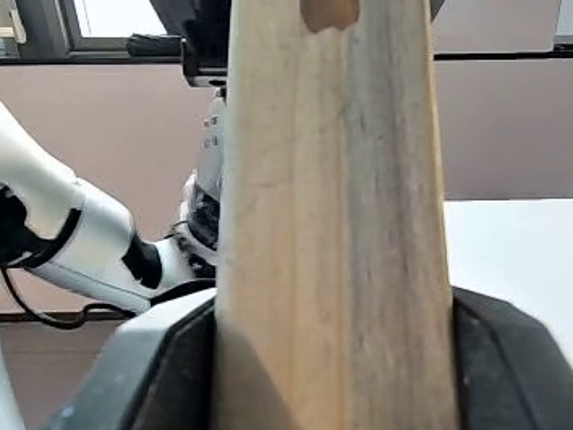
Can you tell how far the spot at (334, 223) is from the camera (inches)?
Approx. 3.5in.
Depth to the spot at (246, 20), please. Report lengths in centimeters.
Approx. 10.9cm.
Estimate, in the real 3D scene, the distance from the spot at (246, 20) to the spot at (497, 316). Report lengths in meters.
Approx. 0.078m.
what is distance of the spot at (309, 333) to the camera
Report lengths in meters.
Approx. 0.080m.
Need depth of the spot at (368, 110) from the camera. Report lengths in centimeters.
Approx. 9.6cm.
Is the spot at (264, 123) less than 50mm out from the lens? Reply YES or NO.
NO.
